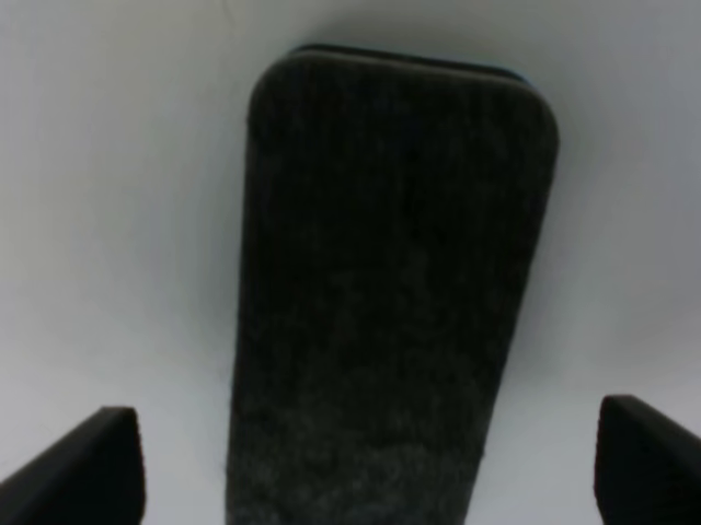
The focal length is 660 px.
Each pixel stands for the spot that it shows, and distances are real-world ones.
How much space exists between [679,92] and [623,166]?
1.5cm

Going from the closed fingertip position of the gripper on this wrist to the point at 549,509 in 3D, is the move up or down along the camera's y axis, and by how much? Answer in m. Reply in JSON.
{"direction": "down", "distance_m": 0.023}

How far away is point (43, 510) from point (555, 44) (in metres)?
0.105

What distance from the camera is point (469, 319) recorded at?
117mm

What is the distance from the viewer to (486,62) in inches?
4.52

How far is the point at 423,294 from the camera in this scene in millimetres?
116

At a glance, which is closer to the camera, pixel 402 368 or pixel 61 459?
pixel 61 459

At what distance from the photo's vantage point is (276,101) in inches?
4.18

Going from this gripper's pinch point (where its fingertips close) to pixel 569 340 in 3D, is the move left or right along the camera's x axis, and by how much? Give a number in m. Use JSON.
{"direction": "right", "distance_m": 0.039}

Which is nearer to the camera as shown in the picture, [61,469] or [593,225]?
[61,469]

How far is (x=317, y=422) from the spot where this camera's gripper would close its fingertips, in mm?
13

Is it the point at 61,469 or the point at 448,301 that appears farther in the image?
the point at 448,301

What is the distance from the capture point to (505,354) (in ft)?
0.396

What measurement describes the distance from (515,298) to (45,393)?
0.105 m

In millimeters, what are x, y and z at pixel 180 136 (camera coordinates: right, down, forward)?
(-32, -25, 124)

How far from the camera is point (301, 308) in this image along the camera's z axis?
4.68 inches

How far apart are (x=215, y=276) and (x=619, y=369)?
84mm

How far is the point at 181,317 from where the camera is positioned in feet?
0.454

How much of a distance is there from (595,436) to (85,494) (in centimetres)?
7.9

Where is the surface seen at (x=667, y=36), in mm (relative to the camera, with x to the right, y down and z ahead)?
(53, -39, 111)

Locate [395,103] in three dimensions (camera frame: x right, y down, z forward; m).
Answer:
(0.007, -0.026, 0.105)

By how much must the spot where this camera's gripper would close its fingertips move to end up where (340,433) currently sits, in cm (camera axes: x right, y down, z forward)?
(-0.6, 0.1, 0.8)

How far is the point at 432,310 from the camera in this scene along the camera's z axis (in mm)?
117

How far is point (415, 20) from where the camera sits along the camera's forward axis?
11.4 cm

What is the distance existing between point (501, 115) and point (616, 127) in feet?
0.087
